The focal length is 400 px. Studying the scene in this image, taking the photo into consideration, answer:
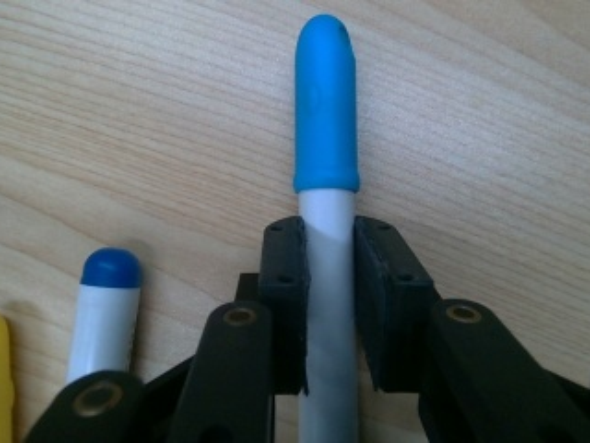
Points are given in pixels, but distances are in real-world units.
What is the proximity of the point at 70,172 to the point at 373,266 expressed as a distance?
0.09 metres

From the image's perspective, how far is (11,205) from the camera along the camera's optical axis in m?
0.12

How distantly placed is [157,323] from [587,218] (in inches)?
4.80

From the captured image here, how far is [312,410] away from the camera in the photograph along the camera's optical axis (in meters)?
0.08

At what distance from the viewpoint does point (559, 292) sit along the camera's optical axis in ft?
0.35

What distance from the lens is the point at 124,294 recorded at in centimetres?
10.3

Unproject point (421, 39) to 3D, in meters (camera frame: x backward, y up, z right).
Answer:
(-0.116, 0.052, 0.036)

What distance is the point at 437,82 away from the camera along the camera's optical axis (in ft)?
0.38

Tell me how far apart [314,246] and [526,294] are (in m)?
0.07

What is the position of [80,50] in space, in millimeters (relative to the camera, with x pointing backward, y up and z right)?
(-120, 52, -65)

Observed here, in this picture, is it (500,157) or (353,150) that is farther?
(500,157)

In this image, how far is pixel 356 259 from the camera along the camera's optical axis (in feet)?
0.28

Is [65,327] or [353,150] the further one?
[65,327]

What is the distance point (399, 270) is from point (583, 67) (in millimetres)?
91

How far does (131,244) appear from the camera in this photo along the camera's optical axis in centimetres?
11.5

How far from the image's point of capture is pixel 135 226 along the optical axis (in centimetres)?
11.5

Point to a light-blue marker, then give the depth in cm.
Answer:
[327,102], 8.4 cm
